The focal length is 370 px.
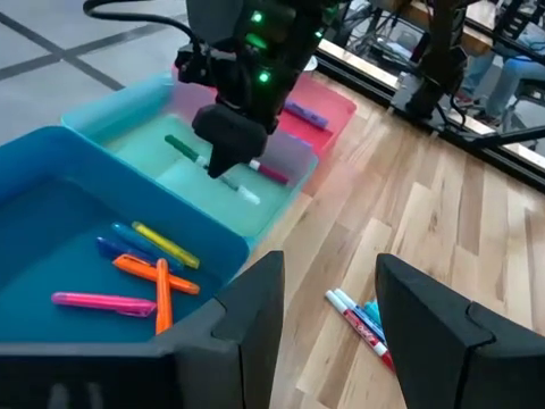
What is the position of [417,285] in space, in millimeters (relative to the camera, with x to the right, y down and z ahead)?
(33, 18, 80)

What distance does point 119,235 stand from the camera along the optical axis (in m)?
0.404

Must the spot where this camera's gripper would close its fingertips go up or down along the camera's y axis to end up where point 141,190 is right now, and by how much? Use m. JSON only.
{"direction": "up", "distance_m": 0.035}

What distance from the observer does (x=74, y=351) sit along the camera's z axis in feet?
0.117

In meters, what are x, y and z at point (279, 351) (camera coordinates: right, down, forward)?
(0.008, 0.148, 0.368)

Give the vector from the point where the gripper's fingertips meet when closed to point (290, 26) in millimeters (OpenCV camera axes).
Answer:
(-4, -171, 205)

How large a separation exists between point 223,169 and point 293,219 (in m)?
0.123

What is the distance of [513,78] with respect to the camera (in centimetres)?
235.7

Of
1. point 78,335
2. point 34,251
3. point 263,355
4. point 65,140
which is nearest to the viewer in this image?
point 263,355

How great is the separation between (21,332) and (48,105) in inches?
67.56

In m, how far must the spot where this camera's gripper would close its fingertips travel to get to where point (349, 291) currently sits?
0.349

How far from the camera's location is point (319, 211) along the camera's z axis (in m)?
0.517

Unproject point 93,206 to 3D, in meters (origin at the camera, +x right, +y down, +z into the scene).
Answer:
(-0.198, 0.002, 0.425)

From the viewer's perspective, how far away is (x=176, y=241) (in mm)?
409

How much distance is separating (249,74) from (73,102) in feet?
5.732

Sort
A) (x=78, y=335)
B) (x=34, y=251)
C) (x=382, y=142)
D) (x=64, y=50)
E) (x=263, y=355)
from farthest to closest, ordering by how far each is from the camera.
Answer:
1. (x=64, y=50)
2. (x=382, y=142)
3. (x=34, y=251)
4. (x=78, y=335)
5. (x=263, y=355)

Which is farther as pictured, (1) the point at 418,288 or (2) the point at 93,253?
(2) the point at 93,253

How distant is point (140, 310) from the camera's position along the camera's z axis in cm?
35.1

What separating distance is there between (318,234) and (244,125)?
0.208m

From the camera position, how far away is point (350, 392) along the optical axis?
0.357 m

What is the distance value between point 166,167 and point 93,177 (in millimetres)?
96

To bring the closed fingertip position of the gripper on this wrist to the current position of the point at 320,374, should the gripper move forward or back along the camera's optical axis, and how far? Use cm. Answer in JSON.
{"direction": "forward", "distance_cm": 25.4}

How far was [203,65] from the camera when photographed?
0.354 meters

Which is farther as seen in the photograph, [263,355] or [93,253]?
[93,253]

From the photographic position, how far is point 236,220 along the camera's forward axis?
1.526ft

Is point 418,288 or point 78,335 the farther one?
point 78,335

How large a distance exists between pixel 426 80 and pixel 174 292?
647 mm
